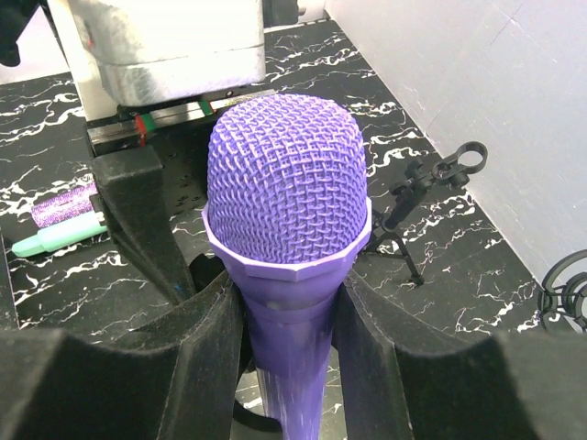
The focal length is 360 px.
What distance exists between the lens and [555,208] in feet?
1.696

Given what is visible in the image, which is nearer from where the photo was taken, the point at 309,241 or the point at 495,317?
the point at 309,241

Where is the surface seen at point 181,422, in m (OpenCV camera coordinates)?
(-0.020, 0.035, 0.064)

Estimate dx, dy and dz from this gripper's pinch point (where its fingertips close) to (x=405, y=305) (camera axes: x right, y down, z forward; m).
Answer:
(0.165, 0.100, 0.375)

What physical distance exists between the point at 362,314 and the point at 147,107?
0.105 meters

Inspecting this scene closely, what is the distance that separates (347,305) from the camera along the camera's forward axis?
10.8 cm

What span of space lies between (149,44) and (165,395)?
0.252ft

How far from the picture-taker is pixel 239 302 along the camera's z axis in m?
0.121

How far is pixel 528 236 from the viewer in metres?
0.568

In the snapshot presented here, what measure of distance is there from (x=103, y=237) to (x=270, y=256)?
49.5 centimetres

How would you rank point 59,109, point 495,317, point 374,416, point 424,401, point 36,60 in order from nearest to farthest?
point 424,401, point 374,416, point 495,317, point 59,109, point 36,60

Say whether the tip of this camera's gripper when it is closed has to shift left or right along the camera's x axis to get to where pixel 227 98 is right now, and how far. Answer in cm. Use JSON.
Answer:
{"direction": "left", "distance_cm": 2.6}

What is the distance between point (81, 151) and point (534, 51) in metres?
0.674

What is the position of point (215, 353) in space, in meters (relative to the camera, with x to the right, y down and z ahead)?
(-0.019, 0.031, 0.086)

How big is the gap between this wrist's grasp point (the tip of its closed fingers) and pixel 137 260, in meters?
0.101

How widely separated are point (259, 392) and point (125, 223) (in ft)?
1.217

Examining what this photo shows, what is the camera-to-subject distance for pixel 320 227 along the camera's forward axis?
8.8 centimetres

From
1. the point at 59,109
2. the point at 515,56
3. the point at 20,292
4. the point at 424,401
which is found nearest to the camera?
the point at 424,401

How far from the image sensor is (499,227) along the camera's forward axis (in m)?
0.610

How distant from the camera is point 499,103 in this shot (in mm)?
540

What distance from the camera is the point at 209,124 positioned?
5.59 inches

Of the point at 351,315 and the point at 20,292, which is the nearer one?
the point at 351,315

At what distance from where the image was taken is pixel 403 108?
71.3cm

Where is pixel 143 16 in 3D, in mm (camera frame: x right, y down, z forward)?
(-35, -48, 82)

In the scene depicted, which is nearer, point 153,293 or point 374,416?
point 374,416

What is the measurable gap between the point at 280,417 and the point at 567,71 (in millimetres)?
534

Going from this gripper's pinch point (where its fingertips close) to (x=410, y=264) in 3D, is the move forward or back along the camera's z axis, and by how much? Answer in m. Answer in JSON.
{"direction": "forward", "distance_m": 0.362}
